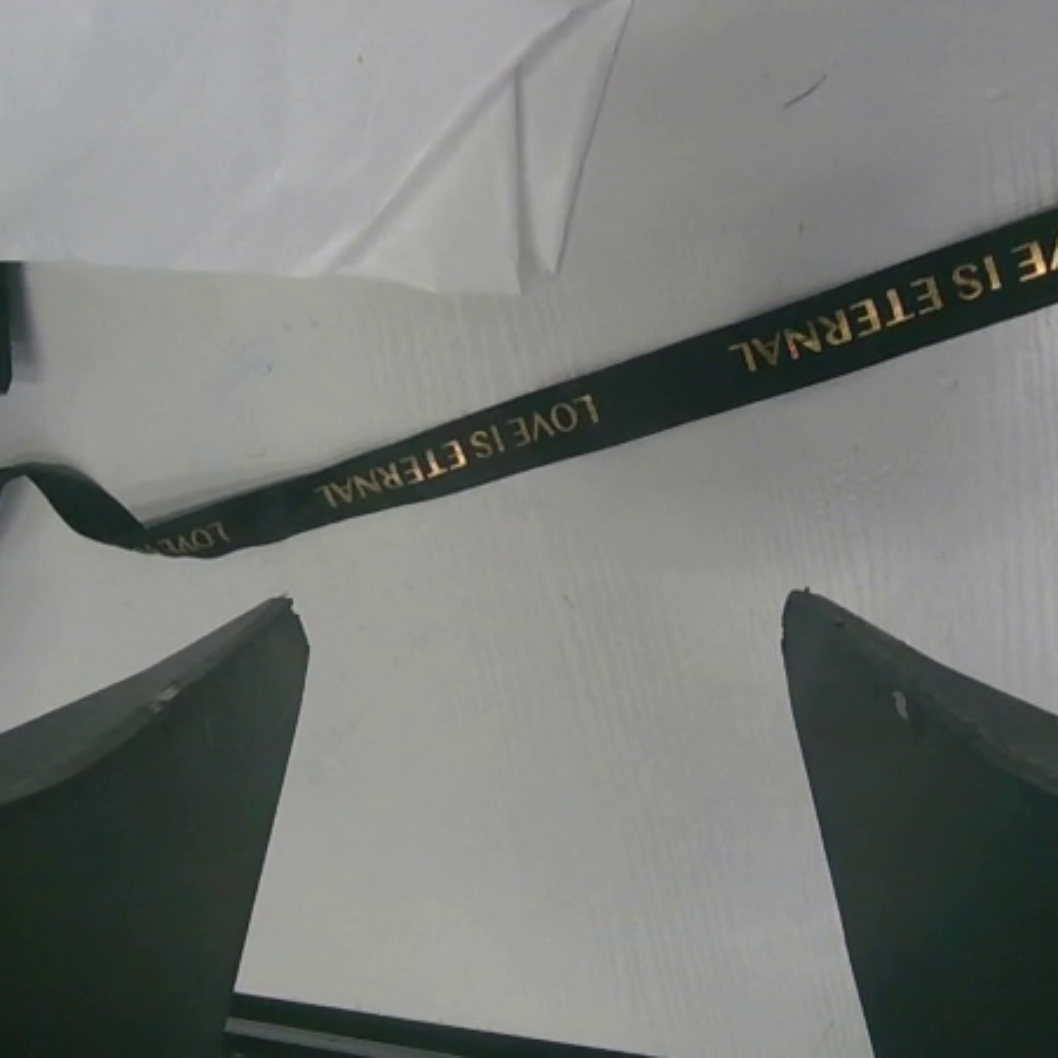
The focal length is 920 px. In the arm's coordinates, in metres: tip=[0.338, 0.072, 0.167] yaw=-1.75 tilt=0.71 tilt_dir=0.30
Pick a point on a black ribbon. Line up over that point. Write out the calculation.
Black ribbon: pixel (573, 421)
Spot straight below the gripper: (727, 443)
Offset right in the picture ≈ -0.051 m
Offset up in the picture ≈ 0.005 m
Picture right, in the arm's axes = (cos(yaw), sin(yaw)) = (cos(-1.75), sin(-1.75)) = (-0.178, -0.984)
Picture up, in the arm's axes = (-sin(yaw), cos(yaw)) = (0.984, -0.178)
Move = offset right × picture right + offset up × picture up = -0.051 × (-0.178, -0.984) + 0.005 × (0.984, -0.178) = (0.014, 0.049) m
Goal = tip + move = (0.338, 0.072) + (0.014, 0.049) = (0.352, 0.121) m
Length of the move = √(0.014² + 0.049²) = 0.051 m
Lined up already (within 0.02 m)? 0.051 ≥ 0.02, so no
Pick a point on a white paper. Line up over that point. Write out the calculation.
White paper: pixel (198, 97)
Spot straight below the gripper: (727, 443)
Offset right in the picture ≈ -0.187 m
Offset up in the picture ≈ 0.111 m
Picture right, in the arm's axes = (cos(yaw), sin(yaw)) = (cos(-1.75), sin(-1.75)) = (-0.178, -0.984)
Picture up, in the arm's axes = (-sin(yaw), cos(yaw)) = (0.984, -0.178)
Move = offset right × picture right + offset up × picture up = -0.187 × (-0.178, -0.984) + 0.111 × (0.984, -0.178) = (0.143, 0.164) m
Goal = tip + move = (0.338, 0.072) + (0.143, 0.164) = (0.481, 0.236) m
Length of the move = √(0.143² + 0.164²) = 0.218 m
Lined up already (within 0.02 m)? 0.218 ≥ 0.02, so no
